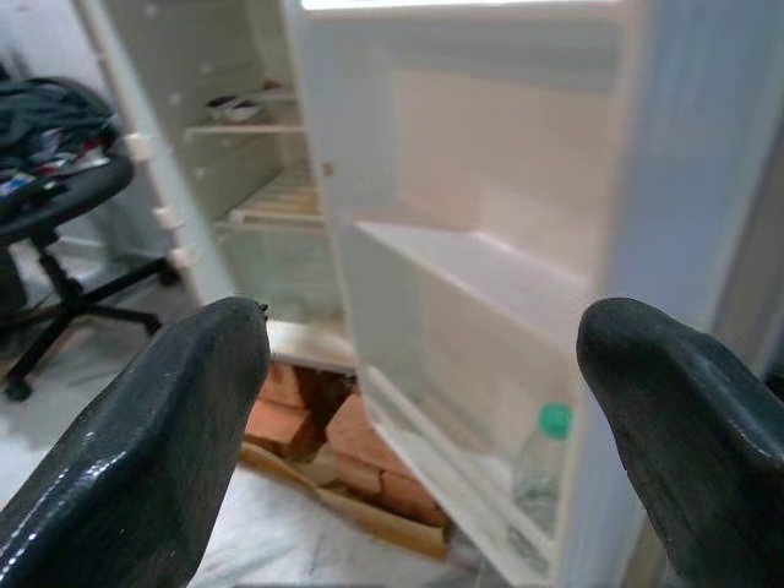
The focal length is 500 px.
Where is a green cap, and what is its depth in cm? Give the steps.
Position in the image: (554, 415)
Edges: (551, 438), (557, 403)
Apparent size = sqrt((557 - 551)^2 + (438 - 403)^2) = 36 px
Real size ≈ 3.1 cm
Distance from the camera = focal length * real size / apparent size = 500 * 3.1 / 36 = 43.1 cm
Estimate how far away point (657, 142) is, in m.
0.226
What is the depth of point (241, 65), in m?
0.936
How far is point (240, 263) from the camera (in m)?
0.969
